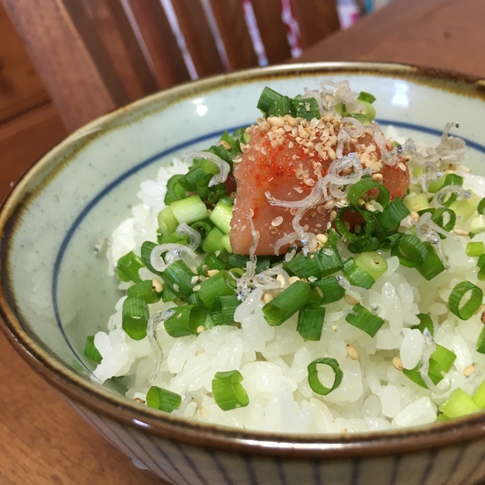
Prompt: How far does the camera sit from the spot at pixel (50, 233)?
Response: 17.5cm

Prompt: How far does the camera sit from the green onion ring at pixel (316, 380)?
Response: 14.5cm

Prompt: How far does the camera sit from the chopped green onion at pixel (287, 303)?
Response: 14.7cm

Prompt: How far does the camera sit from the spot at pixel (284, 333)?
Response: 15.5cm

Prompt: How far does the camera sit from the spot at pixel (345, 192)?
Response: 15.7cm

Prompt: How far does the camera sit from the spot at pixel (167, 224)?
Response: 18.0cm

